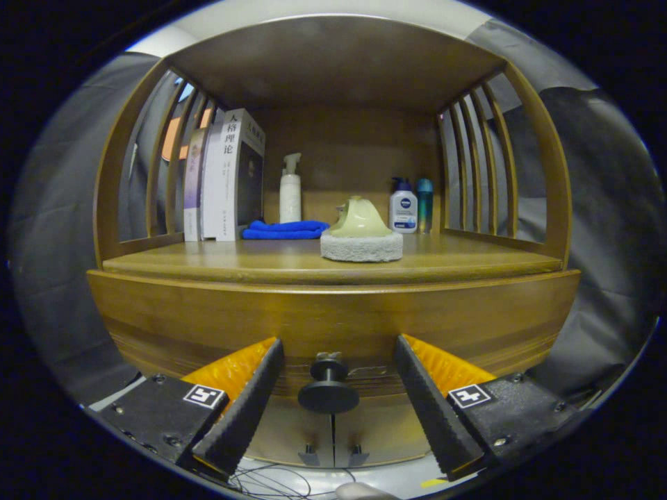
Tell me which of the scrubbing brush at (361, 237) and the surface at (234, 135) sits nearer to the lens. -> The scrubbing brush at (361, 237) is in front.
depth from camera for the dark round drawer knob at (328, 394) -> 10.0 centimeters or so.
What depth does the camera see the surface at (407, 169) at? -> Approximately 46.8 centimeters.
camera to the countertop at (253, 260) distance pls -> Roughly 18.3 centimeters.
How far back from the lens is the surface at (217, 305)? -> I'd estimate 13.7 centimeters.
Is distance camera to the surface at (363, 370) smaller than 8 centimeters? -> no
